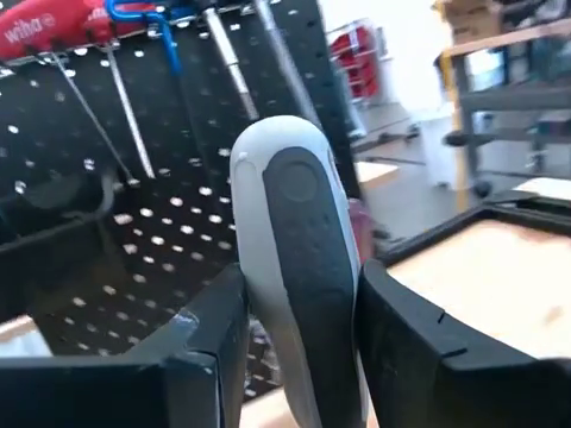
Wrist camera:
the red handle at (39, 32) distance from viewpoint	9.4 inches
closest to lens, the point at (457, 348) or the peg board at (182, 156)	the point at (457, 348)
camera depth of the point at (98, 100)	11.0 inches
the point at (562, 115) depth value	84.5 inches
